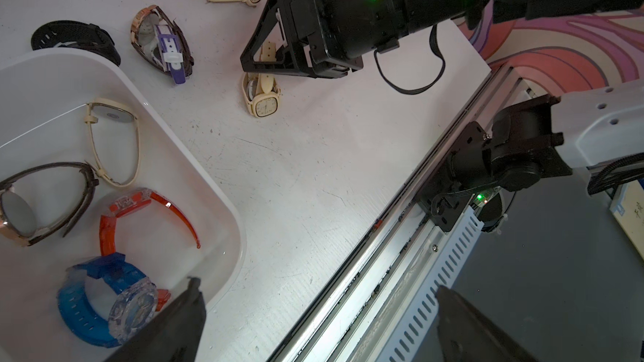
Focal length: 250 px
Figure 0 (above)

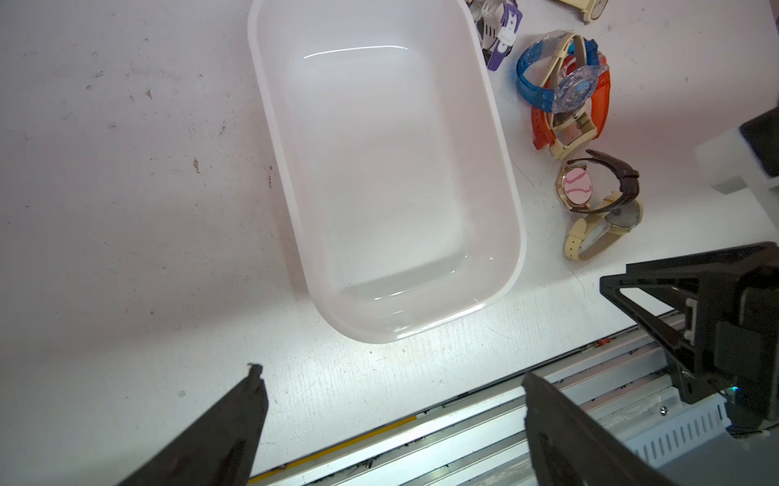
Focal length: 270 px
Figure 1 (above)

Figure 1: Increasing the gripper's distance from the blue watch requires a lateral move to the left.
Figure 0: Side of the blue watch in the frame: left.
